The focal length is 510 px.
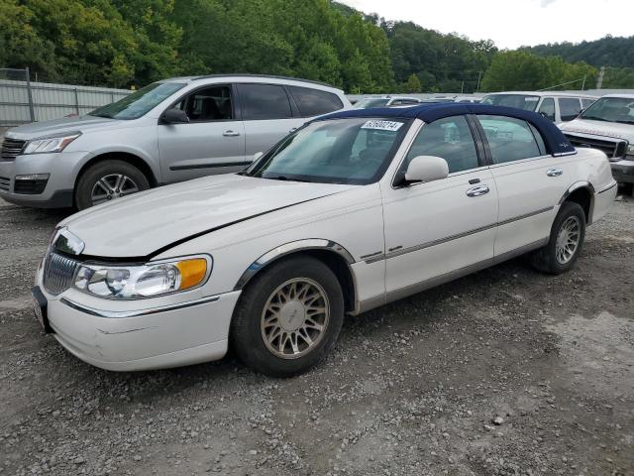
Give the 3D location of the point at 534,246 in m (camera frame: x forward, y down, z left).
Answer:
(4.49, 0.07, -1.90)

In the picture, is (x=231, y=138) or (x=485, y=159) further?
(x=231, y=138)

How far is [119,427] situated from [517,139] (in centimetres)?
376

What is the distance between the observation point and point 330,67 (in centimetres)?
6512

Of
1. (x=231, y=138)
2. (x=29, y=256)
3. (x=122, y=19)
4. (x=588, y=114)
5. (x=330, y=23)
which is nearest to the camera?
(x=29, y=256)

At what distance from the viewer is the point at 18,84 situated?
18484mm

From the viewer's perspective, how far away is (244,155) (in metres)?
6.95

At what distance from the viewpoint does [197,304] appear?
2.61m

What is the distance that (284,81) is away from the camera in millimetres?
7539

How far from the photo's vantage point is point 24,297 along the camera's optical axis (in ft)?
13.5

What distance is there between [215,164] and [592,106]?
825cm

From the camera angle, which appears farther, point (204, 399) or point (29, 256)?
point (29, 256)

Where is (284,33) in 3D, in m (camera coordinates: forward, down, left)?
(64.50, -25.70, 4.05)

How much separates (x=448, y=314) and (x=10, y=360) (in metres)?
3.04

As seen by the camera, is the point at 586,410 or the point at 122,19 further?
the point at 122,19

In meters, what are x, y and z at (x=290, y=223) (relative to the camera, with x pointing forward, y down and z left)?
(2.93, -0.08, 0.15)

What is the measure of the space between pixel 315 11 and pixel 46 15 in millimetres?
40408

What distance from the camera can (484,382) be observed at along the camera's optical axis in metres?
3.04

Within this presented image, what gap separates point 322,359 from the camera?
3186mm

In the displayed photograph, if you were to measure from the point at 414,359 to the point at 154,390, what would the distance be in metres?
1.61

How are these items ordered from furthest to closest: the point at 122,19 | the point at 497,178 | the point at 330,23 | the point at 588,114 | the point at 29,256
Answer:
the point at 330,23 > the point at 122,19 > the point at 588,114 > the point at 29,256 > the point at 497,178

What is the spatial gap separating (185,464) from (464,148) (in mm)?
2924

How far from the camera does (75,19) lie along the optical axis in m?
36.6
